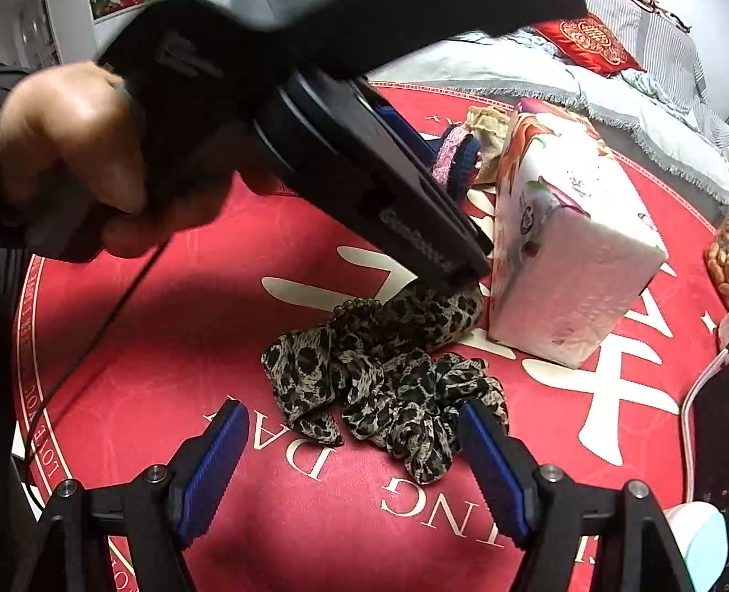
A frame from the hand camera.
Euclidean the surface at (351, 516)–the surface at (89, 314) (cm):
21.7
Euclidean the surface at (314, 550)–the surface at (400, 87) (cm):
54.5
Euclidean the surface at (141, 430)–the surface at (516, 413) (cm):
19.3
